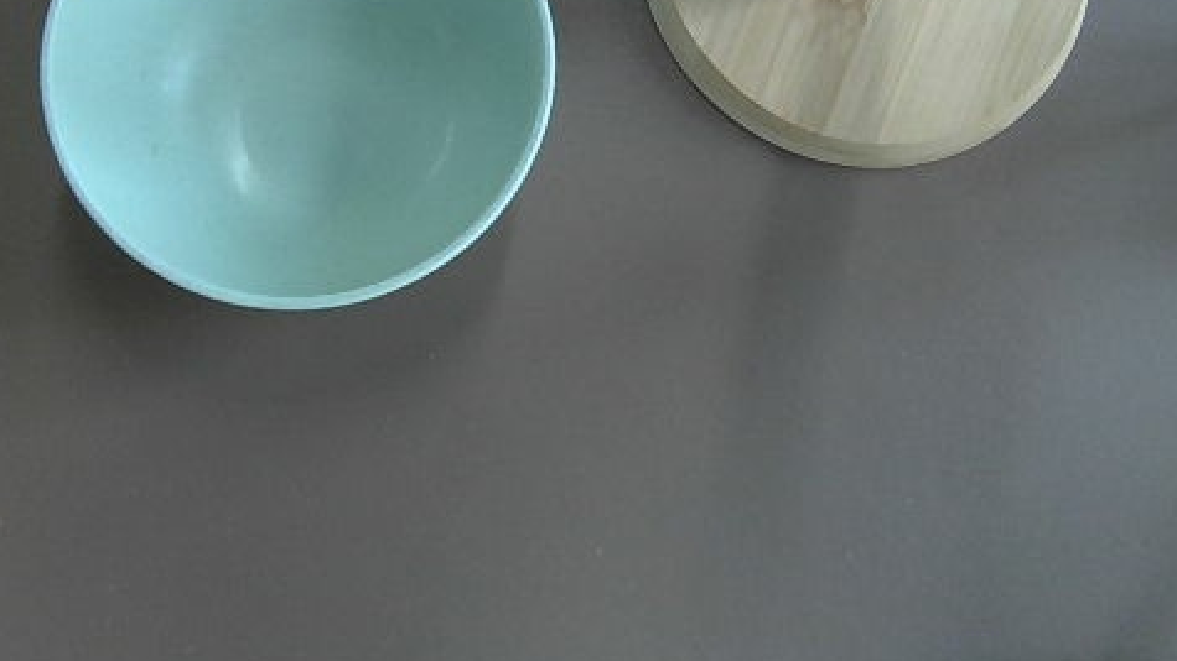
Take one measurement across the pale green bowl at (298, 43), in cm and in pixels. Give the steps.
True size ≈ 13.3 cm
Opposite edges: (43, 68), (553, 68)
Size in pixels = 553 - 43 = 510 px
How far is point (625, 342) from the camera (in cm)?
35.4
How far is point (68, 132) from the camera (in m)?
0.298
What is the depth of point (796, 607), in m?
0.342
